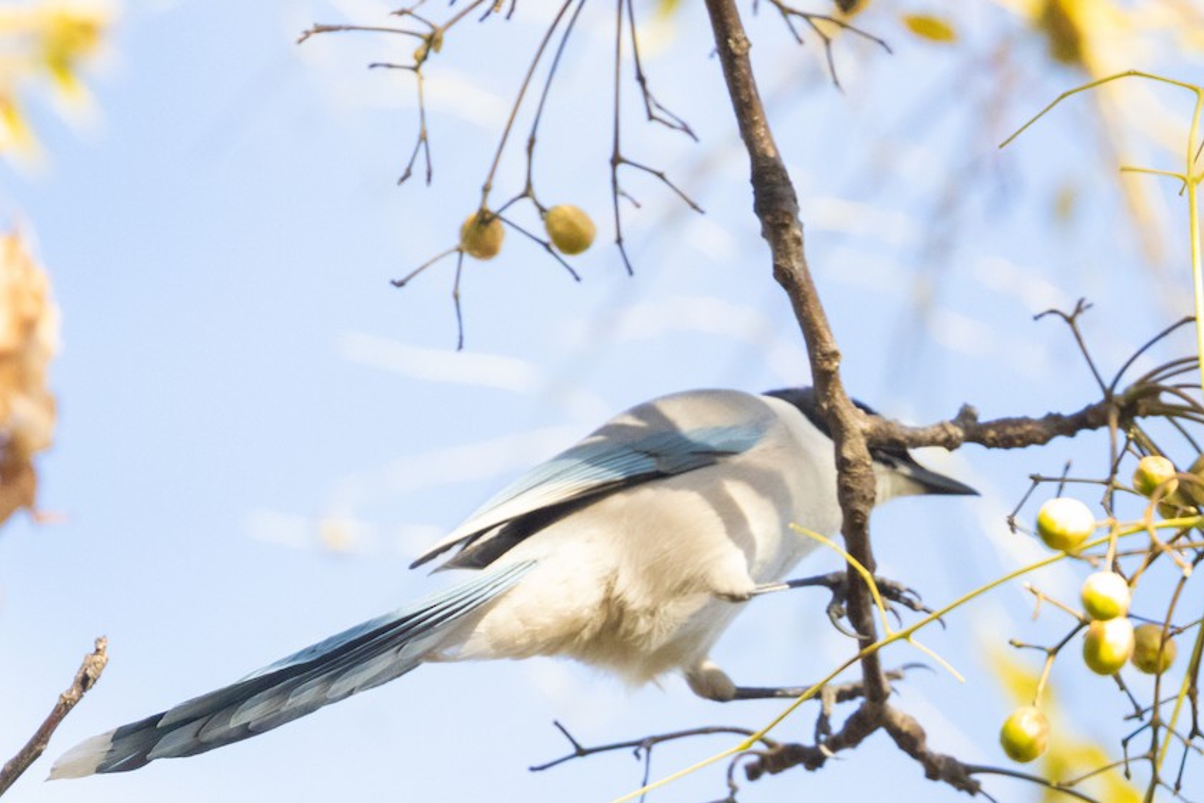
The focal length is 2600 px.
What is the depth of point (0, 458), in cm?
88.4
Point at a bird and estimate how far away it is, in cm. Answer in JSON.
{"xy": [574, 567], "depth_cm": 86.2}
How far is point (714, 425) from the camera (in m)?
0.931
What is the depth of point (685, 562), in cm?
86.1
